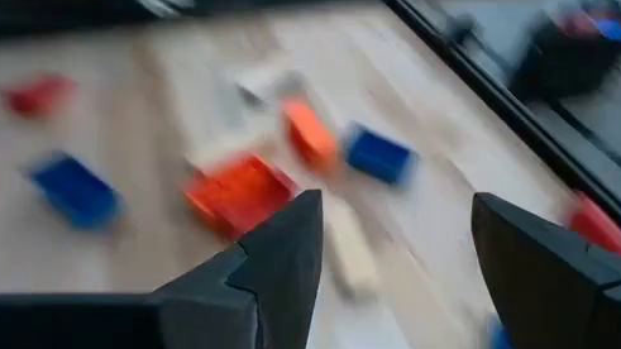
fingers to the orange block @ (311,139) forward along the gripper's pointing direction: 24.2 cm
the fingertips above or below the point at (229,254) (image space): Above
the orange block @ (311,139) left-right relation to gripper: Left
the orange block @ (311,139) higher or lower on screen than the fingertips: Higher
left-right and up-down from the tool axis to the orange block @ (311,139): 5.7 cm left, 7.4 cm down
